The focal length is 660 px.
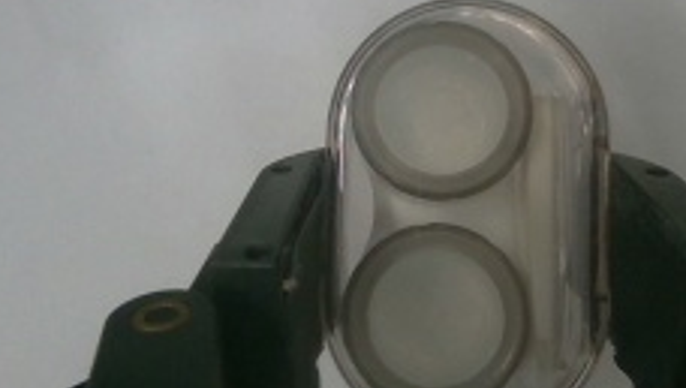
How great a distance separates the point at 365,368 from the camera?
0.264 feet

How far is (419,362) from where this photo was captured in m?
0.078

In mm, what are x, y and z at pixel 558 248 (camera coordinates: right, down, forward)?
(26, 7, 78)

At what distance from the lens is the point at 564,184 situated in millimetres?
80

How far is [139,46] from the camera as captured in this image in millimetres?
203

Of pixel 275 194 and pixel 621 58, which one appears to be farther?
pixel 621 58

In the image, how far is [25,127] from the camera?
8.04 inches

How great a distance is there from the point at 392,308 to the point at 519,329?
0.015m

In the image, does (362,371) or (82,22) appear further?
(82,22)

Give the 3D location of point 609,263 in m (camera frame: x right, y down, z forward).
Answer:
(0.035, 0.009, 0.083)

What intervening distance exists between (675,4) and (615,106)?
0.037m

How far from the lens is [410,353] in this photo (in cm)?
7.8

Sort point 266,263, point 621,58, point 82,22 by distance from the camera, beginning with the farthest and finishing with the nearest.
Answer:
point 82,22
point 621,58
point 266,263

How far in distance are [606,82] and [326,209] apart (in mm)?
127

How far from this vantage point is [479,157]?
0.078 metres

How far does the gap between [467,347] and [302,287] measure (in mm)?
21

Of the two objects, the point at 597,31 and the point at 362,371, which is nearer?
the point at 362,371

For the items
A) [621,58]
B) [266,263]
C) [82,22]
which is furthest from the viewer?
[82,22]

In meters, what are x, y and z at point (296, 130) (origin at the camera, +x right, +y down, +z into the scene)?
(-0.013, -0.019, 0.194)

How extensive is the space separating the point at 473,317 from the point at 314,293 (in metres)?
0.020

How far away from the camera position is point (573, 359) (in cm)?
7.8

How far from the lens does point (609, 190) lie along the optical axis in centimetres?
8.4

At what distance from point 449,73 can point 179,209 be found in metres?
0.132
